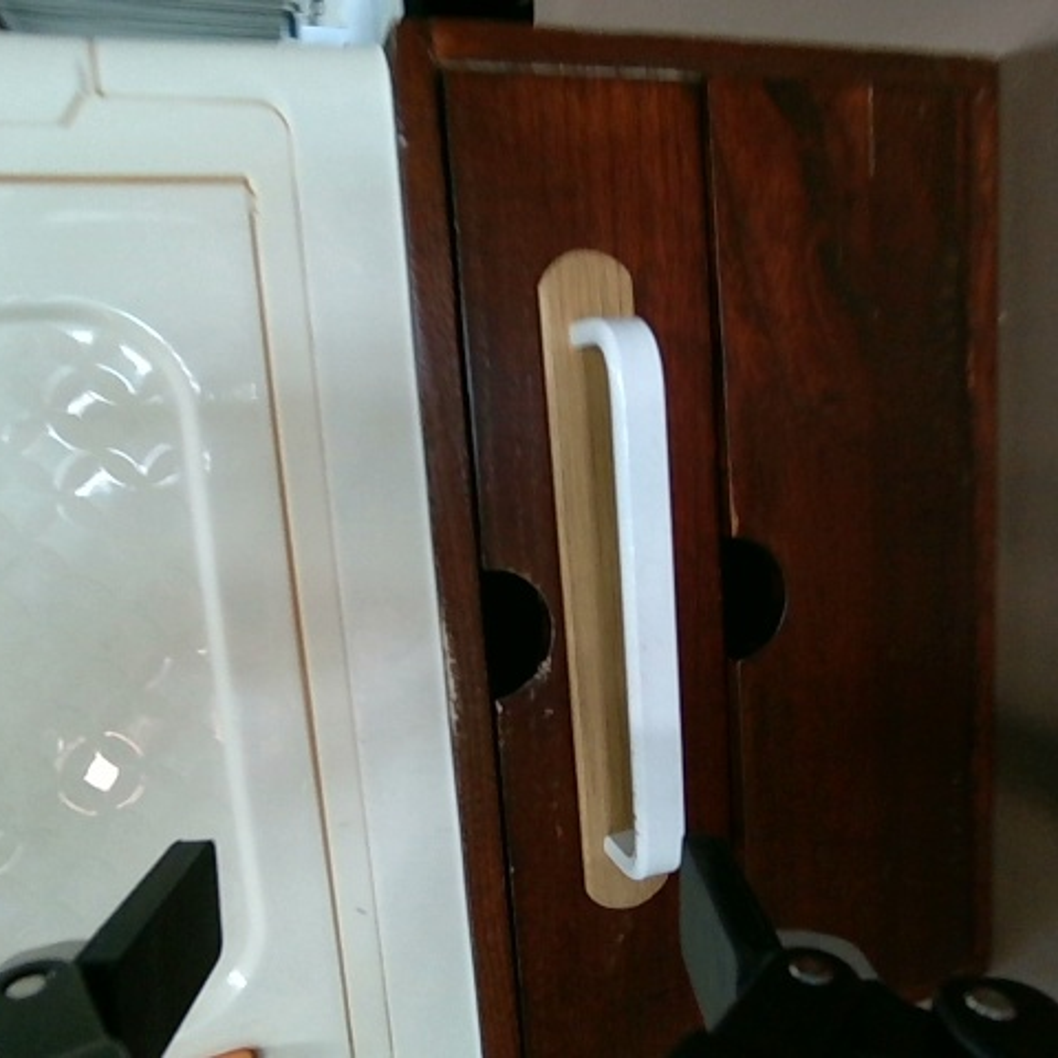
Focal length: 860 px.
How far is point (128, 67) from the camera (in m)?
0.211
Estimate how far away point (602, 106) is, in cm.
24.6
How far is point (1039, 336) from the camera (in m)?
0.284
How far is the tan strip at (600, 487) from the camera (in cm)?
27.8
